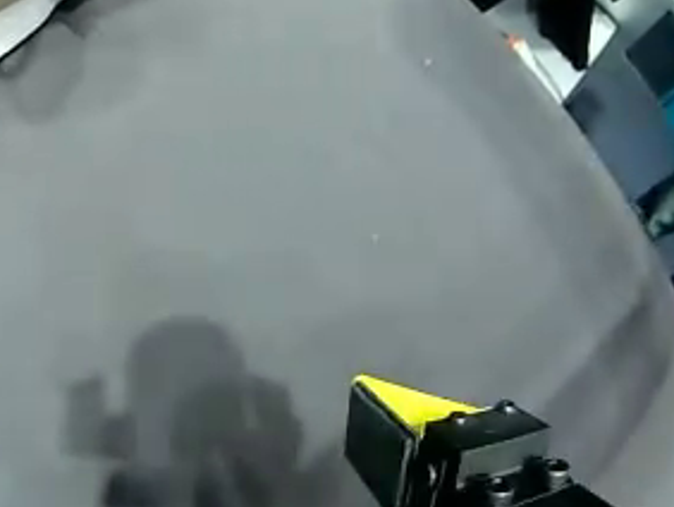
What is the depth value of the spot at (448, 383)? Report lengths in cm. 33.9cm, roughly.
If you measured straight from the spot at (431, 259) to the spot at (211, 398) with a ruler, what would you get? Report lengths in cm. About 17.8cm.
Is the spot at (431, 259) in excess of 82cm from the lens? Nope.
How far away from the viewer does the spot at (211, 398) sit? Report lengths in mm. The depth is 282mm.
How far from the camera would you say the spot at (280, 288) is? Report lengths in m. 0.314m.
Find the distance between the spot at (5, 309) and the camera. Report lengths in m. Maybe 0.249m.
